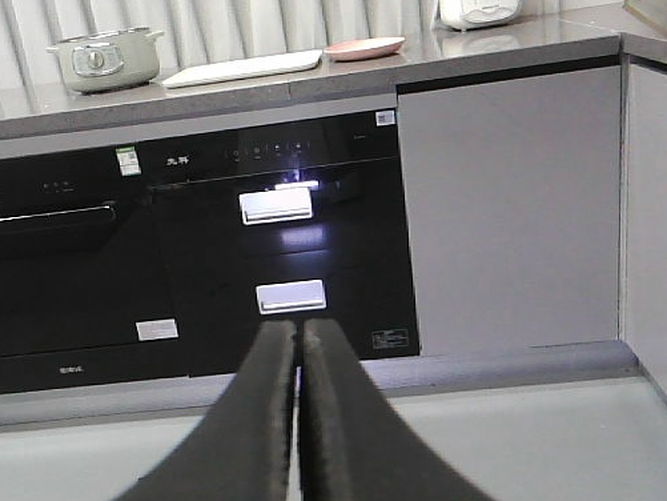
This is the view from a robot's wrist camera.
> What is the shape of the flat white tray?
Rectangular
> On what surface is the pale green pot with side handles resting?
The pale green pot is resting on the countertop.
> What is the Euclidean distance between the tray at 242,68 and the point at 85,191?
The estimated distance from the point at 85,191 to the tray at 242,68 is 50 cm.
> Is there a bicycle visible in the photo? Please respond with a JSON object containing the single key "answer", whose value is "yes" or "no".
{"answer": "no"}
